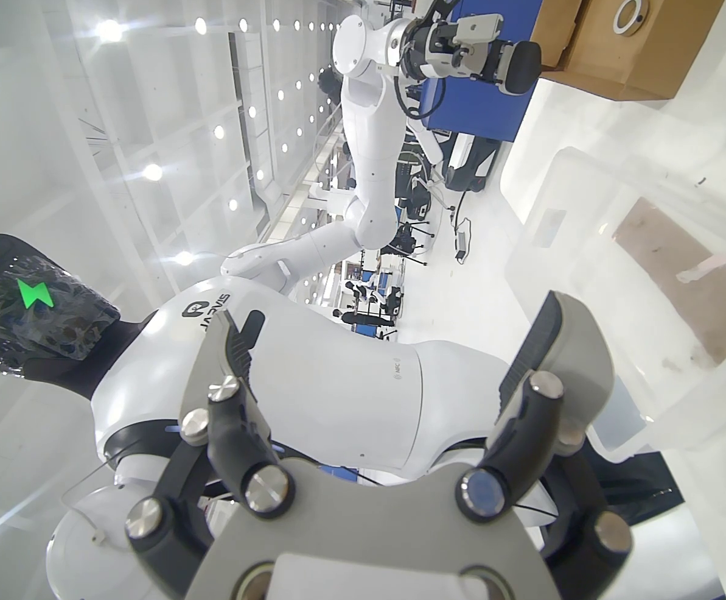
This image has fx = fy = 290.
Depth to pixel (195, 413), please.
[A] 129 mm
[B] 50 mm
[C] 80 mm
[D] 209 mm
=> C
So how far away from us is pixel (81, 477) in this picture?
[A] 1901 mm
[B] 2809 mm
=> B
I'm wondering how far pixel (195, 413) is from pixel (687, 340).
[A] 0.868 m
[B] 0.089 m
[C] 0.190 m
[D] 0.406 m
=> D
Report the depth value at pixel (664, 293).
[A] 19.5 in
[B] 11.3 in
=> B
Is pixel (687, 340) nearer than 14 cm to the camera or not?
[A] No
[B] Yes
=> A
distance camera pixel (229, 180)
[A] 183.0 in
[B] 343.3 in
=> A
